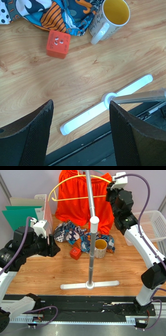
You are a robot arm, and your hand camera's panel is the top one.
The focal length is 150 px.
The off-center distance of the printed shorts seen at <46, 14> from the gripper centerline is 104 mm to the left.
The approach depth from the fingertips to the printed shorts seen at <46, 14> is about 346 mm.
